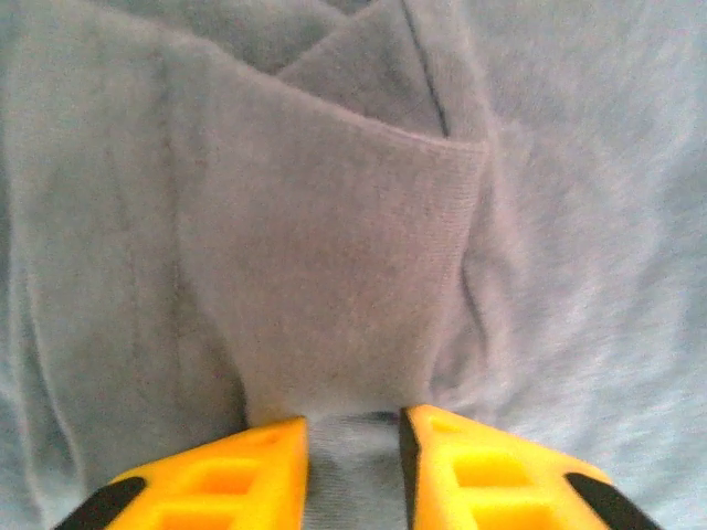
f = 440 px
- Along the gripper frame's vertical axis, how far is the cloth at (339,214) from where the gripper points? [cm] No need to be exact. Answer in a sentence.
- For the arm to point straight at the cloth at (339,214), its up/down shift in the gripper's frame is 5cm up.
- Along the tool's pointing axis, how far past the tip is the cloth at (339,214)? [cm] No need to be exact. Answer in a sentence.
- Along the tool axis, the cloth at (339,214) sits beyond the tool tip by 1cm.
